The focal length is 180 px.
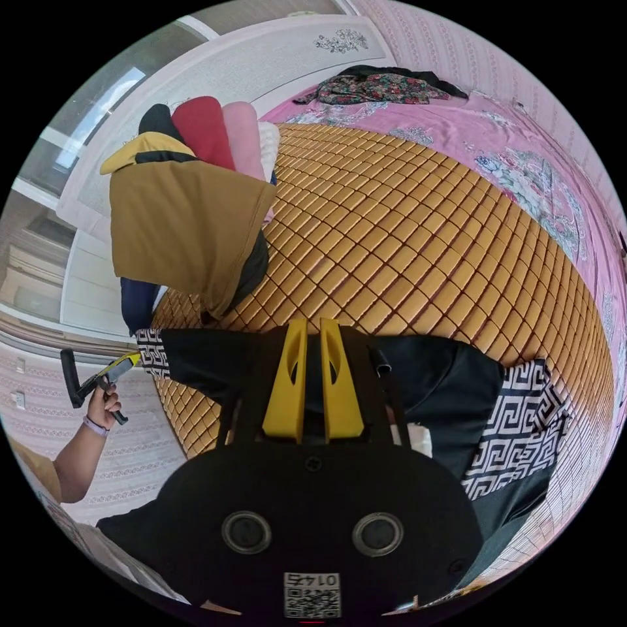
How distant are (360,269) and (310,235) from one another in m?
0.088

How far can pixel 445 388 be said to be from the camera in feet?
0.482

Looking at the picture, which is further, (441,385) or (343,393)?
(441,385)

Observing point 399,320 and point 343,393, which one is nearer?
point 343,393

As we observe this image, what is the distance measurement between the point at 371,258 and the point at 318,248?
70mm

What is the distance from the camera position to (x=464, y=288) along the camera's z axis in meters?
0.160

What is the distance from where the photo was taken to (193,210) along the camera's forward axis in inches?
6.84

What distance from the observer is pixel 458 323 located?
15.8cm

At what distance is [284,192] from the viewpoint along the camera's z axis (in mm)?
272

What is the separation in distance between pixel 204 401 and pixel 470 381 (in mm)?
362

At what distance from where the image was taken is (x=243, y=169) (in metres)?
0.216

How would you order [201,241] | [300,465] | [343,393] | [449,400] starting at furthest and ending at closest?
1. [201,241]
2. [449,400]
3. [343,393]
4. [300,465]

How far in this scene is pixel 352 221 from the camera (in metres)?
0.216

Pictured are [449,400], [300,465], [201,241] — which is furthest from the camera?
[201,241]

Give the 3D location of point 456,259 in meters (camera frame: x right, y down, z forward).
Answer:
(0.162, -0.069, 0.166)

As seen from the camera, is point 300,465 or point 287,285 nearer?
point 300,465

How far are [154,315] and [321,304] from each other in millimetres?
442

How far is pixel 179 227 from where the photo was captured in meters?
0.182

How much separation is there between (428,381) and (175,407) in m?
0.426

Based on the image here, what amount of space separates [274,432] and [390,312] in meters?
0.165

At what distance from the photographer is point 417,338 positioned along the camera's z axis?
0.551 feet

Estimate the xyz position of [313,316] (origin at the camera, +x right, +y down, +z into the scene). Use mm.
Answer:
(-3, -4, 212)

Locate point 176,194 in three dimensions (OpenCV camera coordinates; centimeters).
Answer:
(-17.7, -15.8, 15.6)
